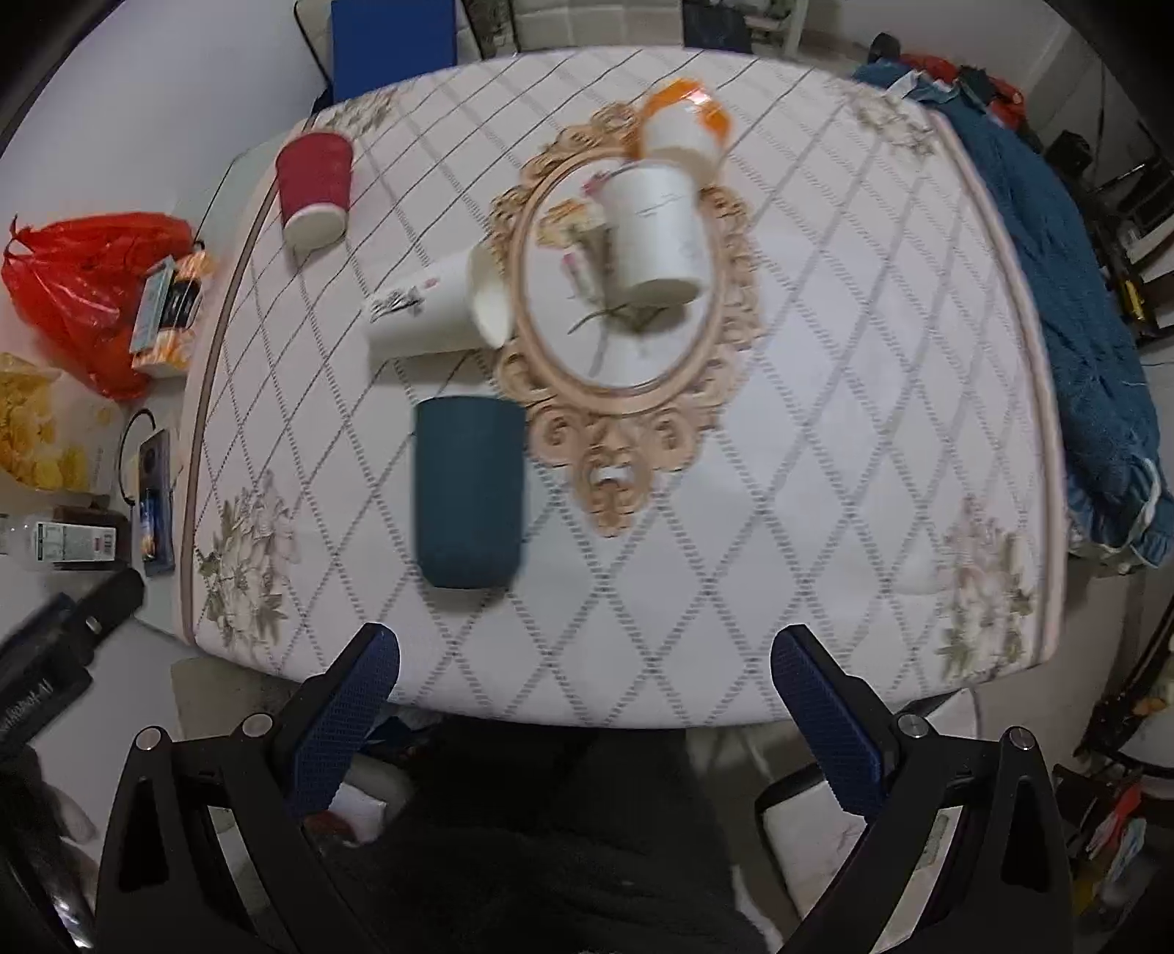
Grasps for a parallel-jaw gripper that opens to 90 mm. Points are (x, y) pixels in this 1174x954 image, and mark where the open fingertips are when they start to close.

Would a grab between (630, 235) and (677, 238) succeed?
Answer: No

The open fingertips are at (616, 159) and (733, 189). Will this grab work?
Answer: No

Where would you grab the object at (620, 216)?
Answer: [[591, 240], [714, 236]]

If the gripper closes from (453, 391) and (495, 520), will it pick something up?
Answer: No

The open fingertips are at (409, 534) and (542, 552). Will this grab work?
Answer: Yes

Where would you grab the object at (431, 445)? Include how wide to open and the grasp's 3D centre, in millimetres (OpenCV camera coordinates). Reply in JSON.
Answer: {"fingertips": [[406, 484], [545, 491]], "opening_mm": 87, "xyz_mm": [-65, -6, 259]}

